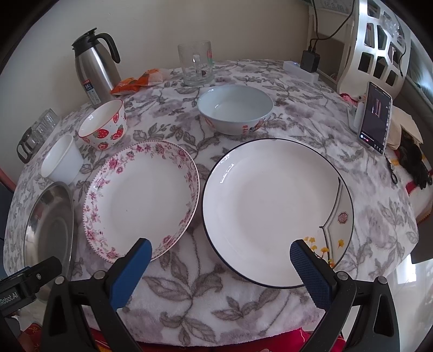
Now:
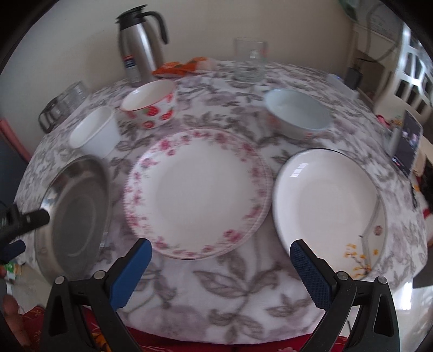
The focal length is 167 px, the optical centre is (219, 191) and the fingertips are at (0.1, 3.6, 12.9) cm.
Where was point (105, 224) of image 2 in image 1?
[71, 242]
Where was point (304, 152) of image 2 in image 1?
[240, 146]
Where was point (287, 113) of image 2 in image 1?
[224, 110]
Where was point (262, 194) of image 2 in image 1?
[193, 197]
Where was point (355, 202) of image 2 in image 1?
[313, 190]
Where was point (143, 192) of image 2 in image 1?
[98, 209]
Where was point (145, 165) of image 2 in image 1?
[99, 185]
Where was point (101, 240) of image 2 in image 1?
[70, 256]
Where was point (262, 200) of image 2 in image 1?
[193, 203]
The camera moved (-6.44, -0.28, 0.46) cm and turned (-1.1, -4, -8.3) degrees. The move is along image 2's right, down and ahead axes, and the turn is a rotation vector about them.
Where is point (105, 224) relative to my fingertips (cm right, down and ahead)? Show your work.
In image 1: (71, 242)
Lens distortion: too large to triangulate
Depth ≈ 16.5 cm
Right of the camera ≈ -14.0 cm
Down from the camera ≈ 4.1 cm
Offset = (right, down, depth) − fingertips = (-14.0, 4.1, 16.5) − (0.1, 3.6, 12.9) = (-14.1, 0.5, 3.6) cm
Would the fingertips close on that exact spot? no
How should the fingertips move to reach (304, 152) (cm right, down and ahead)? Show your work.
In image 1: (240, 146)
Lens distortion: too large to triangulate
Depth ≈ 19.7 cm
Right of the camera ≈ 11.3 cm
Down from the camera ≈ -5.2 cm
Offset = (right, down, depth) − fingertips = (11.3, -5.2, 19.7) − (0.1, 3.6, 12.9) = (11.2, -8.8, 6.8) cm
Would the fingertips close on that exact spot? no
